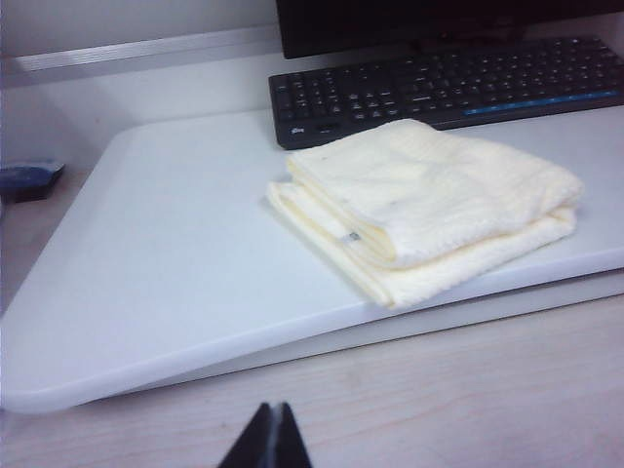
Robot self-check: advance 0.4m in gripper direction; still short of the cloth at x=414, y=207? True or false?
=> false
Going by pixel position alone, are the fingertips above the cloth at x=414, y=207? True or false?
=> False.
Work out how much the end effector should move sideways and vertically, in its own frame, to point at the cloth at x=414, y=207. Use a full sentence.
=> Aligning the claw with the cloth at x=414, y=207 in the gripper frame takes 0.07m right and 0.04m down.
